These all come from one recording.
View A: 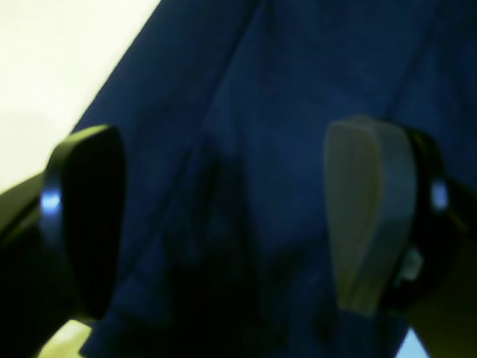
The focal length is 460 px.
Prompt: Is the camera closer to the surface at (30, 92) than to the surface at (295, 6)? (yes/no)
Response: Yes.

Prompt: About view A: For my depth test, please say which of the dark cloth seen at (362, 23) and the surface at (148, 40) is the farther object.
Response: The dark cloth seen at (362, 23), by depth.

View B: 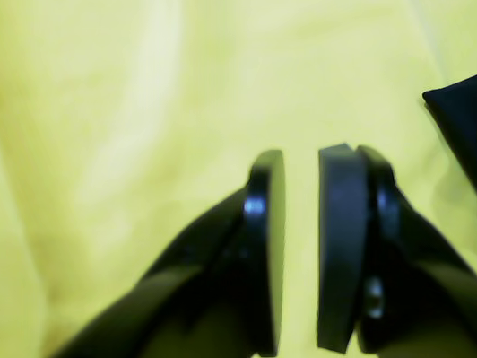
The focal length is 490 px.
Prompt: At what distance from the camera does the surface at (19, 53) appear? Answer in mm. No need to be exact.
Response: About 237 millimetres.

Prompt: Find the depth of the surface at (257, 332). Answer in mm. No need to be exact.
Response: Looks like 102 millimetres.

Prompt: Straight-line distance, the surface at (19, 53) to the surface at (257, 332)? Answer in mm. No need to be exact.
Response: I get 189 millimetres.

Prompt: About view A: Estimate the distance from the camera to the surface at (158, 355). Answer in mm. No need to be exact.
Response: 188 millimetres.

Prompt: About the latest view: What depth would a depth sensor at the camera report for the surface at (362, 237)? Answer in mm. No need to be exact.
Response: 94 millimetres from the camera.

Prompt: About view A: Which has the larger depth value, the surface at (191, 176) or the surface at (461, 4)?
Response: That's the surface at (461, 4).

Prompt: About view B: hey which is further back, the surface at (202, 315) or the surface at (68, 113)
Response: It's the surface at (68, 113).

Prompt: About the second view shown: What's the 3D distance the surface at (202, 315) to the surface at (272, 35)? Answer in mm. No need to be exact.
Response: 202 millimetres

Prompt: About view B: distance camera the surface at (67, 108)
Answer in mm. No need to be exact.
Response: Depth: 231 millimetres.

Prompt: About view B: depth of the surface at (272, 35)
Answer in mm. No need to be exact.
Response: 258 millimetres.

